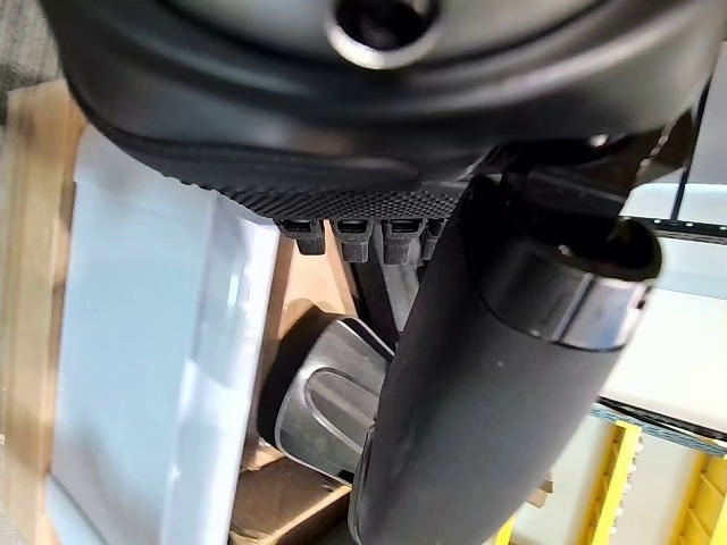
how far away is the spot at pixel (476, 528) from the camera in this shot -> I'd estimate 7.6 cm.
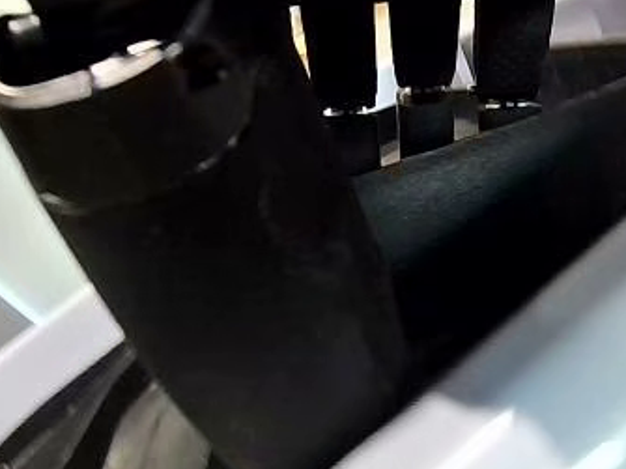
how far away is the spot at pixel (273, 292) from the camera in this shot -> I'd estimate 6.6 cm.
